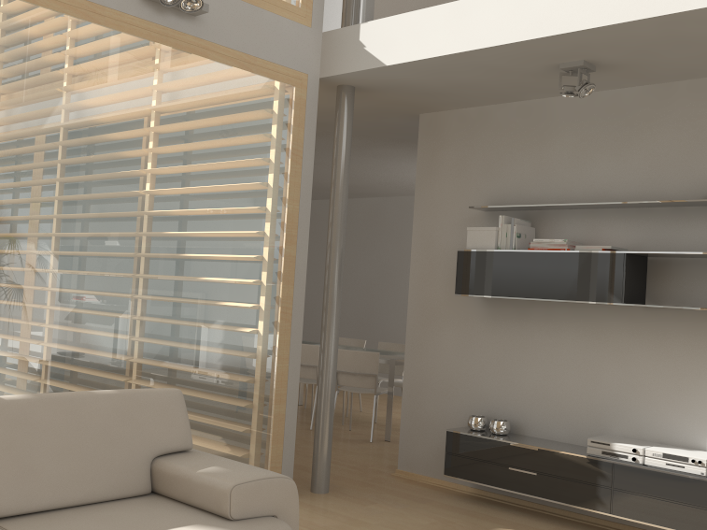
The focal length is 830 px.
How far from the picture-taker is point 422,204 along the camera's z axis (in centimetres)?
615

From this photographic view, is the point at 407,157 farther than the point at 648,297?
Yes

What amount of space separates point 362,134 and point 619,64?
2907 millimetres

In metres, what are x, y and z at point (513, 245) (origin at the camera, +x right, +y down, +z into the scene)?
(1.03, -0.13, 5.29)

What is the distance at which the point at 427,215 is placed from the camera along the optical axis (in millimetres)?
6106

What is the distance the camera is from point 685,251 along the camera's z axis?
446 centimetres

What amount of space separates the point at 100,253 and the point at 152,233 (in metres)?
0.33

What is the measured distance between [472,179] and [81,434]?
11.3ft

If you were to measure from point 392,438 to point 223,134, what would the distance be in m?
3.87

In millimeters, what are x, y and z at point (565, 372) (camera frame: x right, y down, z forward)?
(1354, 686, 5237)

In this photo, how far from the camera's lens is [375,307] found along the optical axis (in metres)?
11.5

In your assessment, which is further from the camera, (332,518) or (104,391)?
(332,518)

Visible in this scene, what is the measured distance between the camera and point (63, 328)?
4.17 meters

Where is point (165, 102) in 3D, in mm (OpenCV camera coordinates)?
(-1022, -886, 4566)

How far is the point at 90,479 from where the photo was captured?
3263 millimetres

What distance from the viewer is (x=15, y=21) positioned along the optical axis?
3966 mm

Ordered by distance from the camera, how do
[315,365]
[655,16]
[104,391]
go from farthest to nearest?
[315,365] → [655,16] → [104,391]

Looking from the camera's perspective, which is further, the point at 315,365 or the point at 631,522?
the point at 315,365

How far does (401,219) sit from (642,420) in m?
6.69

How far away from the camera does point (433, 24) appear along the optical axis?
15.6ft

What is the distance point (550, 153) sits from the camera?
17.8ft

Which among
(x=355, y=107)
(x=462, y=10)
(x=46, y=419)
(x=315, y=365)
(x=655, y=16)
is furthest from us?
(x=315, y=365)

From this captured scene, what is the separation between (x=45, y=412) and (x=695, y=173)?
369 centimetres
